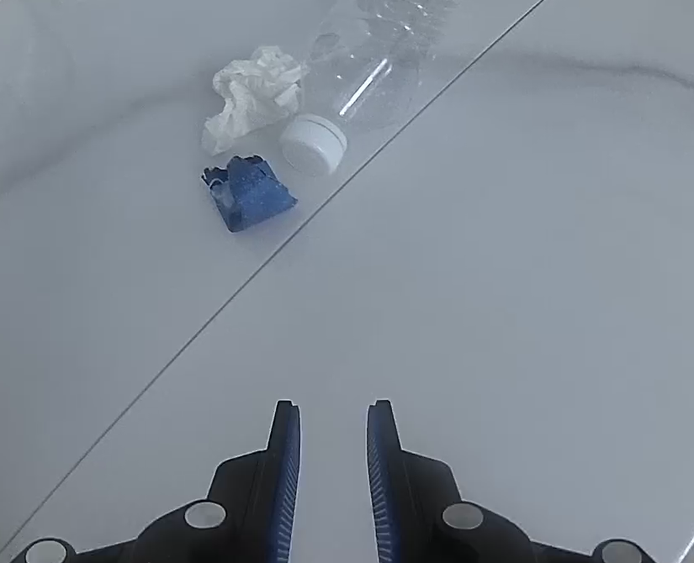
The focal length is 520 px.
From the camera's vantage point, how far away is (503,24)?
12.69 inches

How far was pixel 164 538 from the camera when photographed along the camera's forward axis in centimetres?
6.8

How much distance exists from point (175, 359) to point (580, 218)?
21.7cm

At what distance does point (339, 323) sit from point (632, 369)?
13.9cm

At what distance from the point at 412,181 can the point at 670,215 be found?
14.3 cm

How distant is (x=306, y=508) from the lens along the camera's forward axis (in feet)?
0.67

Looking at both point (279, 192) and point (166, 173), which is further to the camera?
point (166, 173)

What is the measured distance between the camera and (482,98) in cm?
29.2

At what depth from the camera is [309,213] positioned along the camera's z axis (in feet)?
0.90

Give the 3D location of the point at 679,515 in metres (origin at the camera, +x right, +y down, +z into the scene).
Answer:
(0.145, 0.100, 0.174)

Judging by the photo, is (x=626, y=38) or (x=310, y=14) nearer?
(x=626, y=38)

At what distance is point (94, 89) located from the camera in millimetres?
368

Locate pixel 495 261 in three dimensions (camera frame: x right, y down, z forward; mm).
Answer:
(72, -10, 243)

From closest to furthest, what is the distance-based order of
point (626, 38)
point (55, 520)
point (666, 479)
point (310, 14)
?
point (666, 479)
point (55, 520)
point (626, 38)
point (310, 14)

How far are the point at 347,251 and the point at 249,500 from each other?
0.612 ft

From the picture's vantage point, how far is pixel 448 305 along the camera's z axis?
0.24m

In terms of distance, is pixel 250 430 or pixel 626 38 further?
pixel 626 38

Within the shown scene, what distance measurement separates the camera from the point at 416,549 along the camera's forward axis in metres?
0.07

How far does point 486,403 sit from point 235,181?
15.5cm

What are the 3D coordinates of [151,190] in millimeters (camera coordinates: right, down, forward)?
(-120, -57, 302)

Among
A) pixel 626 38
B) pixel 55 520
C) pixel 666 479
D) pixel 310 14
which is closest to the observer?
pixel 666 479

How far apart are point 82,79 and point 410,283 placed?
0.34 m

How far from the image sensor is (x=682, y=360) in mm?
204
